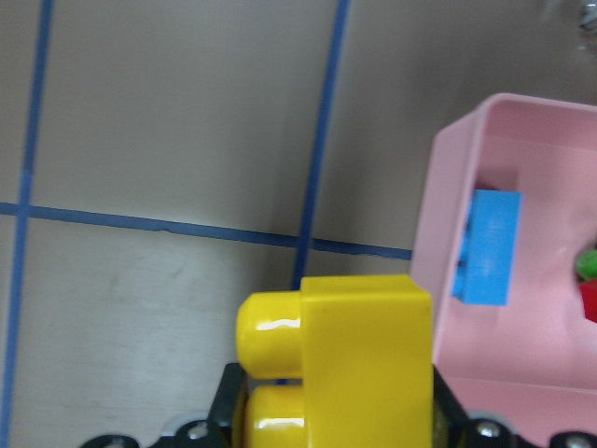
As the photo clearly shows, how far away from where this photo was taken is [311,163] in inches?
14.86

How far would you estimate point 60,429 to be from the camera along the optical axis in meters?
0.391

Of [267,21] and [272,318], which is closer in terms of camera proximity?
[272,318]

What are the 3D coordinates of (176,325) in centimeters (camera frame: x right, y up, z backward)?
(-11.1, -8.9, -38.6)

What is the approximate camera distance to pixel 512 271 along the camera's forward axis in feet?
1.294

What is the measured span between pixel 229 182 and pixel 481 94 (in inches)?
9.20

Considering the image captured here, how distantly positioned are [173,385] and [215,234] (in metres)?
0.144

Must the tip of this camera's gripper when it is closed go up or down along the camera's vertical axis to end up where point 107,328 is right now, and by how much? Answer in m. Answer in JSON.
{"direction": "down", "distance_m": 0.033}

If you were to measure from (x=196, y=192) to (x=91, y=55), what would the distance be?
14.1 centimetres

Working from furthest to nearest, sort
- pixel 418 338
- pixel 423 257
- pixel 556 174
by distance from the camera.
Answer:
pixel 556 174
pixel 423 257
pixel 418 338

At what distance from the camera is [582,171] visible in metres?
0.389

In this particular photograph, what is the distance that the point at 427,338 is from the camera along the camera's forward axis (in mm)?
125

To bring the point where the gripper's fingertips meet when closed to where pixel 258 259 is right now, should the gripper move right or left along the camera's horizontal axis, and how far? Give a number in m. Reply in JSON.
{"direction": "left", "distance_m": 0.050}

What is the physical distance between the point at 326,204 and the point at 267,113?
0.307ft

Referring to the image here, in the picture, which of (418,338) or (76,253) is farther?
(76,253)

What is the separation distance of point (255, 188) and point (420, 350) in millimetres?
271

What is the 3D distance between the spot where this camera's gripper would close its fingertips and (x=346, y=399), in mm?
34

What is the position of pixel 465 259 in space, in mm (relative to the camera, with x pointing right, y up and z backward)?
(139, -28, -364)

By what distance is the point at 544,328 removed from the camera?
15.81 inches

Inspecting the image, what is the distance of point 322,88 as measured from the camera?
0.371 m

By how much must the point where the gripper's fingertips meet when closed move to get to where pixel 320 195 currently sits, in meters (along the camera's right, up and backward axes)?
(0.005, 0.084, -0.220)

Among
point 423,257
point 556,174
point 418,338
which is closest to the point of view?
point 418,338

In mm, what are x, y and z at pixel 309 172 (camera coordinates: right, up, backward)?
(7, 47, -378)

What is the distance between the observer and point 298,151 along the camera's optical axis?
0.376 m

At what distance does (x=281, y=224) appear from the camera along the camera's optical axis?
0.381 m

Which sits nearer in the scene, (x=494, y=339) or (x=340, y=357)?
(x=340, y=357)

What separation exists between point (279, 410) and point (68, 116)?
33.2 cm
